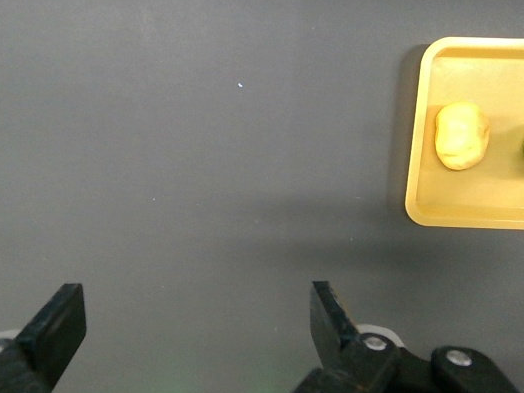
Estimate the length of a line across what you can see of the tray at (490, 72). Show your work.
Physical size ≈ 26.3 cm
Opposite edges: (472, 226), (477, 38)
Size in the image = √((477 - 472)² + (226 - 38)²) = 188 px
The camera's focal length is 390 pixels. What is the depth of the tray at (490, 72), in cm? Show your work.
Depth = focal length · physical size / size in the image = 390 · 26.3 / 188 = 54.6 cm
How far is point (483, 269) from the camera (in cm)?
59.6
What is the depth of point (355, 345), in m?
0.106
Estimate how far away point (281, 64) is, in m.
0.554
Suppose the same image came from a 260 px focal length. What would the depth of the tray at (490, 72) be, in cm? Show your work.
Depth = focal length · physical size / size in the image = 260 · 26.3 / 188 = 36.4 cm
